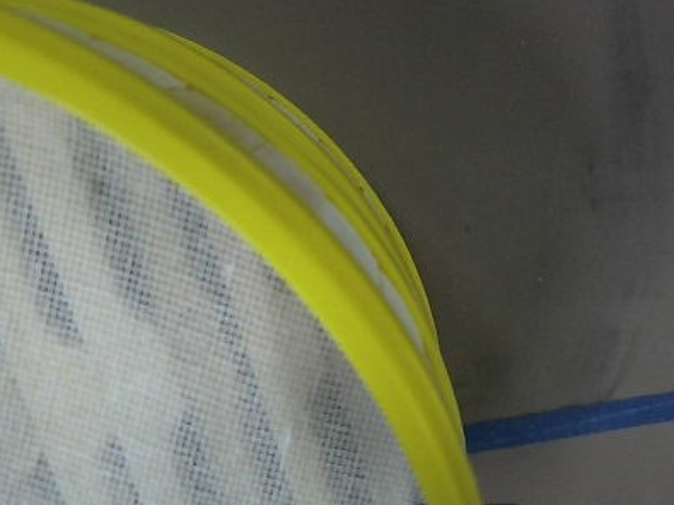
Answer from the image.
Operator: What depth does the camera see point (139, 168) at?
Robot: roughly 6.7 inches
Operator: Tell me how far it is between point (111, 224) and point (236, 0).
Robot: roughly 3.2 inches
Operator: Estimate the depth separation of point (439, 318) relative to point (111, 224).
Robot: roughly 2.3 inches
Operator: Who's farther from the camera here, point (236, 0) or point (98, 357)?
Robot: point (236, 0)
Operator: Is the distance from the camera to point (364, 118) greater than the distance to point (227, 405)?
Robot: yes
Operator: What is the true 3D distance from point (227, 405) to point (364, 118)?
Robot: roughly 3.6 inches
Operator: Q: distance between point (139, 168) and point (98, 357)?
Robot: roughly 2.0 inches
